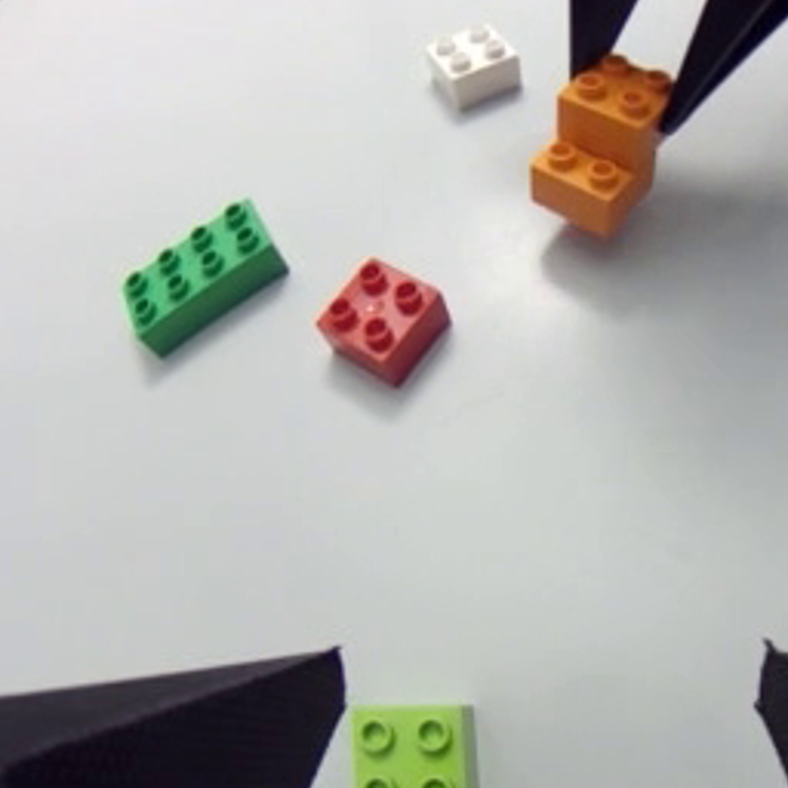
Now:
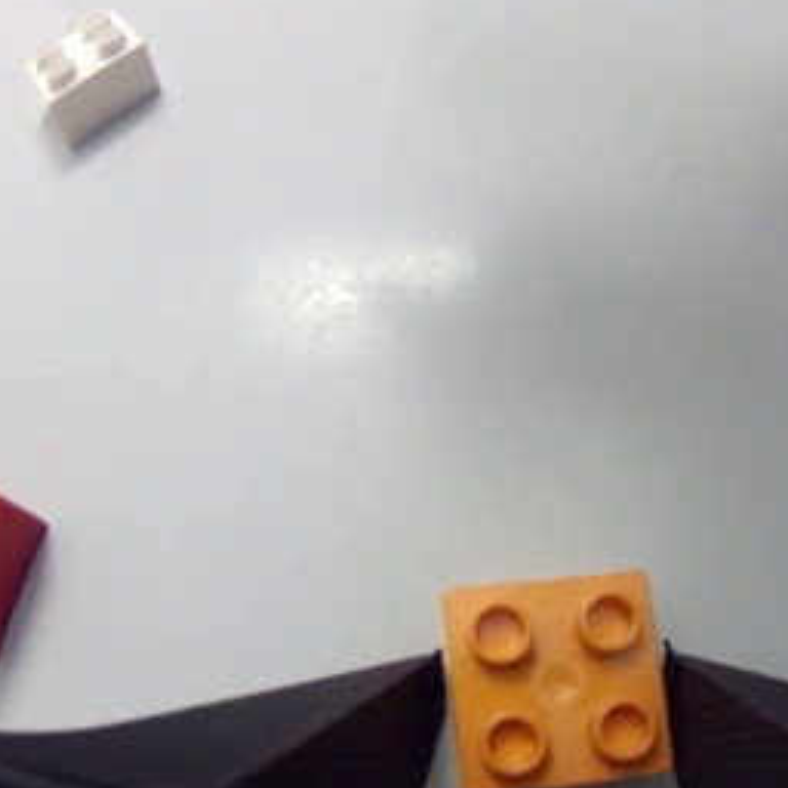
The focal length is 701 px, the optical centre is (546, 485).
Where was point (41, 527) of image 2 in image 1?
[448, 323]
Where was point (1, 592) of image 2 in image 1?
[414, 351]
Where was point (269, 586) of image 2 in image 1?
[588, 372]
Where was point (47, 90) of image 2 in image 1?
[449, 70]
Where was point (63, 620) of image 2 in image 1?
[453, 373]
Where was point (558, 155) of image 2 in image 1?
[774, 176]
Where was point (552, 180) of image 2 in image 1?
[769, 191]
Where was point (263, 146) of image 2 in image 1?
hidden
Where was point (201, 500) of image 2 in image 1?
[553, 324]
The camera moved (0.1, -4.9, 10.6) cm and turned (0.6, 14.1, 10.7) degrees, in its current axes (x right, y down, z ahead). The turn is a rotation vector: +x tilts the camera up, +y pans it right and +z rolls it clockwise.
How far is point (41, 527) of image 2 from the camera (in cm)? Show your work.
Same point in image 1: (448, 323)
Lens distortion: too large to triangulate
Depth by eye ≈ 11.2 cm
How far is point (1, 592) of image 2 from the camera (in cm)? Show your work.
Same point in image 1: (414, 351)
Lens distortion: too large to triangulate
Depth by eye ≈ 10.3 cm
